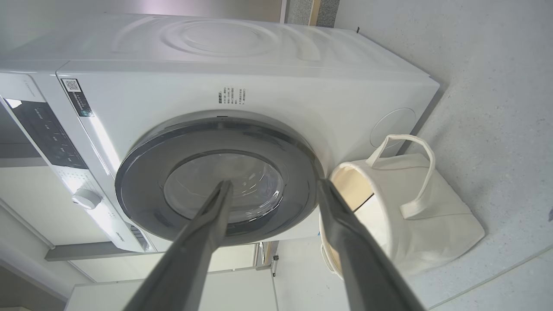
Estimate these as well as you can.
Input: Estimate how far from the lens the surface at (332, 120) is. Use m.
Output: 0.448
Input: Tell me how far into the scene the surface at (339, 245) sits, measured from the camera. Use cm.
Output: 7.8
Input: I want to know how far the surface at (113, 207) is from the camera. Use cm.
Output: 52.5
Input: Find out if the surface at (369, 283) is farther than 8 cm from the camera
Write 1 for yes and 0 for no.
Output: 0
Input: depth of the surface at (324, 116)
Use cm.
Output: 43.7
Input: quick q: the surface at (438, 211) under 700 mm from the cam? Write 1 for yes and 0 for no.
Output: 1
